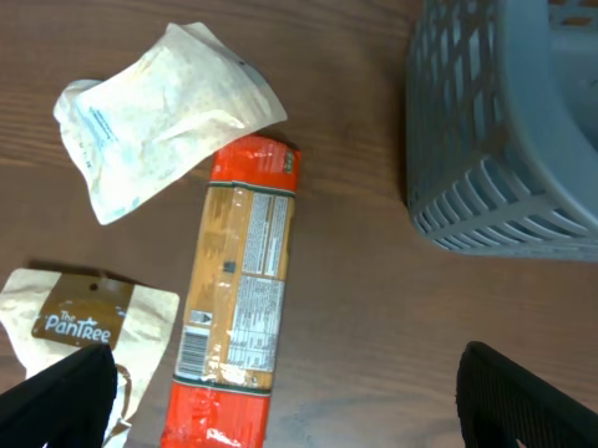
Which direction, right or left, gets the PanTree pouch near (62, 311) over to the orange pack? right
Quick one: in the image, is the PanTree pouch near (62, 311) down or up from the orange pack? up
Is the white pouch near (145, 122) broader than 2 inches? yes
If the camera stays put, does the white pouch near (145, 122) need to go right or left to end up horizontally centred? right
Which way, up or down in the image, would the white pouch near (145, 122) have to slide to end up at the orange pack? down
